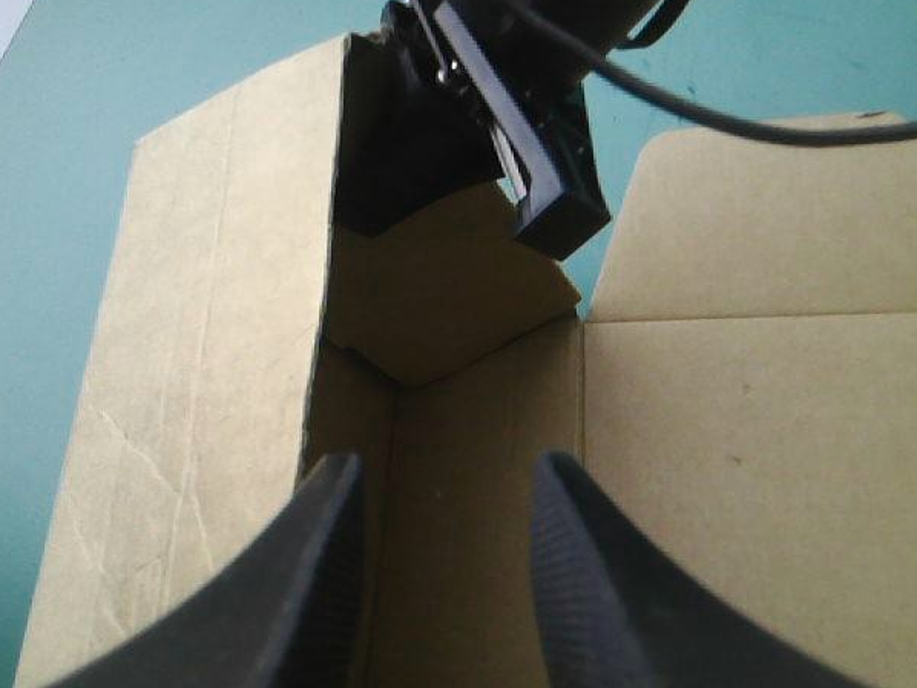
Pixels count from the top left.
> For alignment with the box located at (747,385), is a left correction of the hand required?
No.
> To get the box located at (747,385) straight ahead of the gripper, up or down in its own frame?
down
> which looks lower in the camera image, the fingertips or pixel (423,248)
The fingertips.
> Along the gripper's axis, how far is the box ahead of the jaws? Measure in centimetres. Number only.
19.5
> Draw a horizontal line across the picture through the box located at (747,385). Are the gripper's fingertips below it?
Yes.
